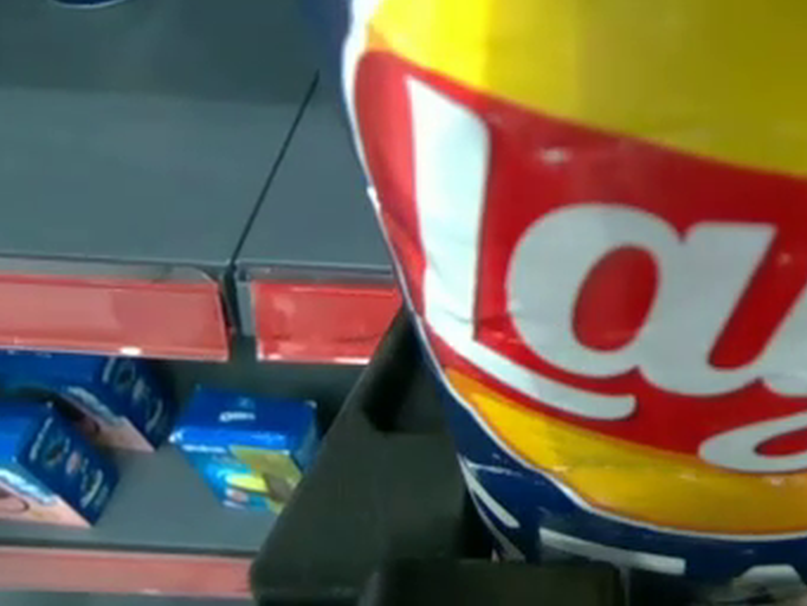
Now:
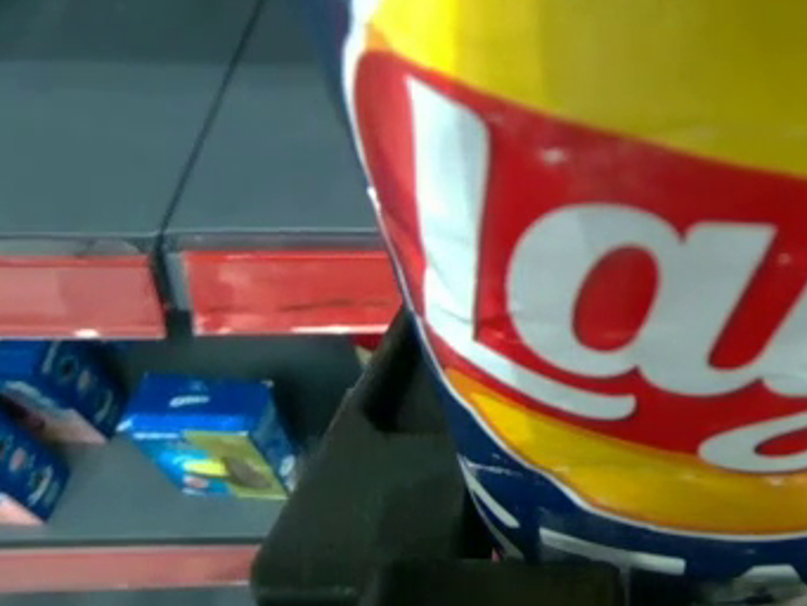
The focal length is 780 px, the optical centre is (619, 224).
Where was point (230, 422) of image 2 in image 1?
[274, 440]
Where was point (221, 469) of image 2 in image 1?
[261, 485]
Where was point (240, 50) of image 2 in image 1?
[311, 92]
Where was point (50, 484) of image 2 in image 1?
[101, 488]
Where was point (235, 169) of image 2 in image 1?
[302, 205]
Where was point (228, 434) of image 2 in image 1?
[271, 451]
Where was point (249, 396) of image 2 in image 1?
[294, 415]
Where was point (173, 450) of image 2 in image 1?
[218, 464]
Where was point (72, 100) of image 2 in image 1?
[155, 132]
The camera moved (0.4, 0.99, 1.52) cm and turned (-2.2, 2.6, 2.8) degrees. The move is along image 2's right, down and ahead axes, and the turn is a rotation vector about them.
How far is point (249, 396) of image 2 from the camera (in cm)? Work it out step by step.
In image 1: (294, 415)
Lens distortion: small
Without the rotation = (294, 415) rotated by (2.2, -2.6, -2.8) degrees = (264, 404)
Disparity in x = 264 - 249 = 15 px
Pixels from centre = 264 - 619 = -355 px
Depth = (focal length × move right - pixels from centre × move ahead) / disparity = (780 × 0.4 - (-355) × 1.52) / 15 = (312 - (-539.6)) / 15 = 851.6 / 15 = 56.8 cm
